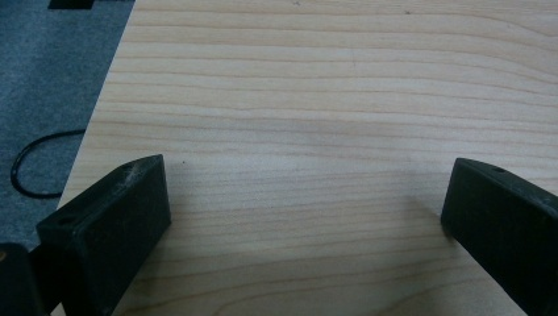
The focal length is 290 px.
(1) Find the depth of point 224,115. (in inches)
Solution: I'd say 4.6 in.
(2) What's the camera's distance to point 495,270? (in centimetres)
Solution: Maybe 6.8 cm.
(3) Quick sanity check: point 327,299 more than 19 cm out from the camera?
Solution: No.
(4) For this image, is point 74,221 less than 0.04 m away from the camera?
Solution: No.
